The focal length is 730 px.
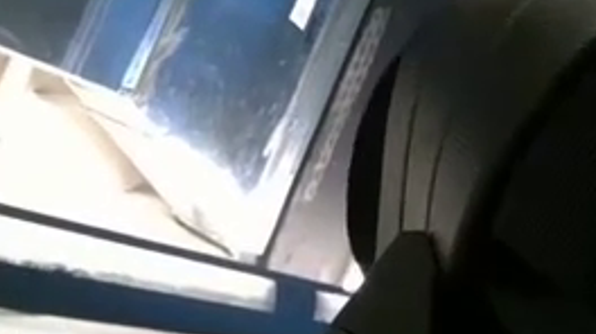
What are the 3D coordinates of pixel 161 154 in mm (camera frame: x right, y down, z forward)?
(-317, -31, 1784)

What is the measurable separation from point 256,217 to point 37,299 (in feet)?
2.410

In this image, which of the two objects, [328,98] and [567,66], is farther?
[328,98]

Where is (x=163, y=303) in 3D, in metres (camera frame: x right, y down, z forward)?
(-0.219, 0.227, 1.265)

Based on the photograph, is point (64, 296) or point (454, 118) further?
point (64, 296)

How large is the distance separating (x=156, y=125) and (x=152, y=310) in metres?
0.409

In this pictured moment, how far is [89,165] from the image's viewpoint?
1.920 m

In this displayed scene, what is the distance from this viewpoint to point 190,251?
1337mm

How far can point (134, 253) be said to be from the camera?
1235 mm

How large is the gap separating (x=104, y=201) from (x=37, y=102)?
12.58 inches

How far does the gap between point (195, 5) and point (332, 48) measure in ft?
1.567

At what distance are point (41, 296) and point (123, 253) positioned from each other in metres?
0.143

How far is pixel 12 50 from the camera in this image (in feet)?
3.975

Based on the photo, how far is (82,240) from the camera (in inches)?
46.06

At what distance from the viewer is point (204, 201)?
6.225 feet

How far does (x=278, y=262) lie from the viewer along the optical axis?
1872 millimetres

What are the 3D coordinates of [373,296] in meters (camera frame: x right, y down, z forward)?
(0.009, 0.014, 0.082)

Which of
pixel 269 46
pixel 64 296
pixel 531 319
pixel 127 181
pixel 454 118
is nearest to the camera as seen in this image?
pixel 531 319

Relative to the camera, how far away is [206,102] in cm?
159.2

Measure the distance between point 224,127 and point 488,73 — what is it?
62.01 inches

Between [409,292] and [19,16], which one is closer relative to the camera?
[409,292]

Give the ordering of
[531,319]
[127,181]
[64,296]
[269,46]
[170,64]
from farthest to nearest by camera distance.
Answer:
[127,181] → [269,46] → [170,64] → [64,296] → [531,319]

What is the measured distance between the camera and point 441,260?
93mm
